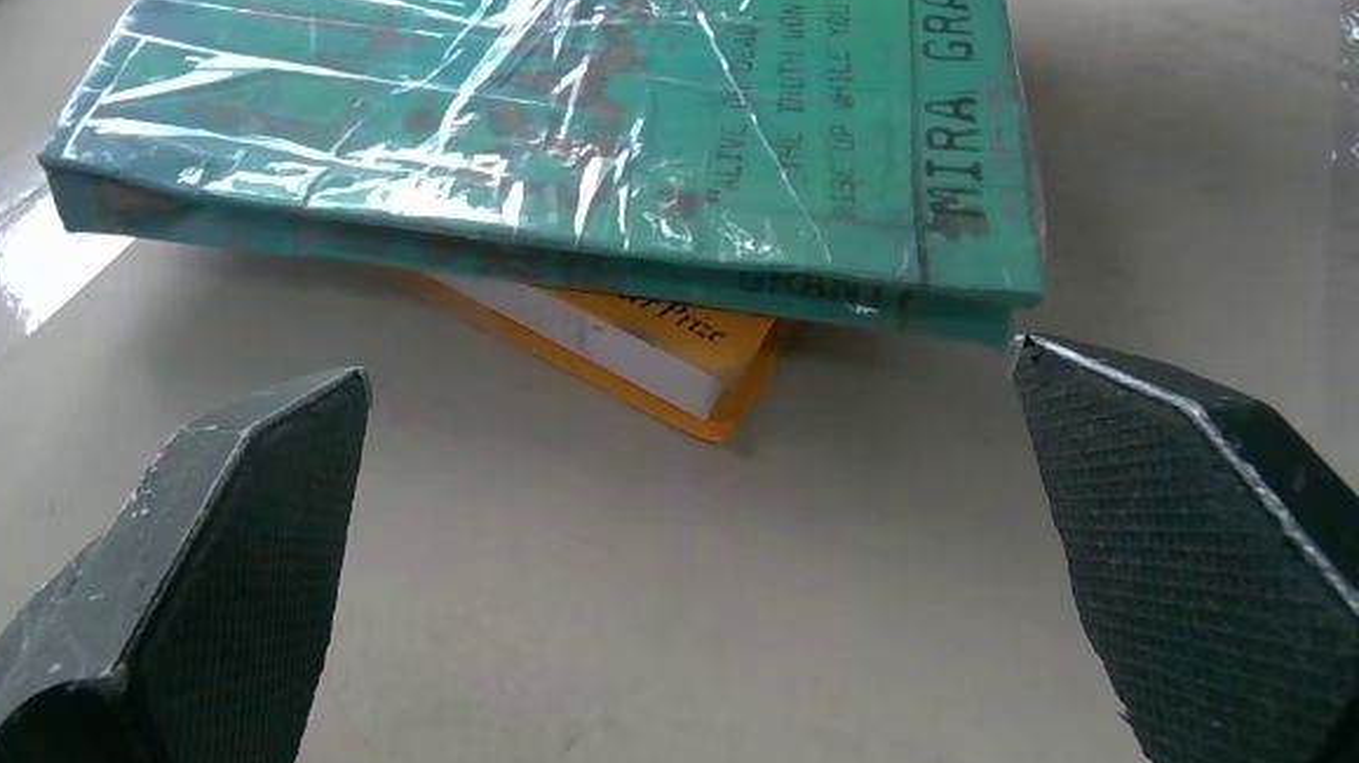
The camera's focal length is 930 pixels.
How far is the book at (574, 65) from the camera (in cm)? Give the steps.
Real span ~ 20.4 cm
Edge pixels: (129, 12), (1023, 120)
Span in pixels = sqrt((1023 - 129)**2 + (120 - 12)**2) = 900 px
Distance = focal length * real span / span in pixels = 930 * 20.4 / 900 = 21.1 cm
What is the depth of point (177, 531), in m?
0.064
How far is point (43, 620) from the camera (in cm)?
5.9
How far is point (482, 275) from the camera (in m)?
0.194
